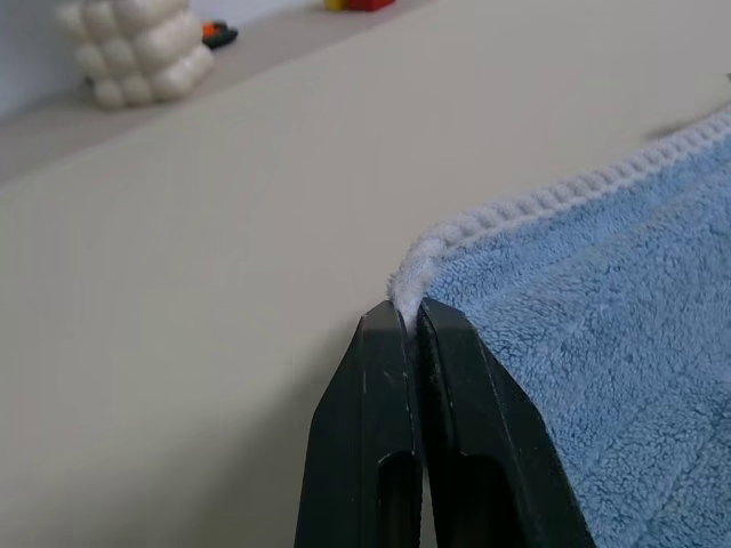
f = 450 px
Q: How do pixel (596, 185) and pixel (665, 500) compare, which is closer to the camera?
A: Pixel (665, 500)
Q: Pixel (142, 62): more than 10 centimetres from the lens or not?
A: Yep
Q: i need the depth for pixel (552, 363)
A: 9.6 centimetres
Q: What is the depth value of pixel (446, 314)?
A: 8.3 centimetres
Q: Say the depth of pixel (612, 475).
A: 8.5 centimetres
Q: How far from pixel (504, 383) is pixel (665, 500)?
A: 4.5 centimetres
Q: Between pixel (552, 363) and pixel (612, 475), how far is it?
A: 2.3 centimetres
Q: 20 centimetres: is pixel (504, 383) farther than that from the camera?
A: Nope
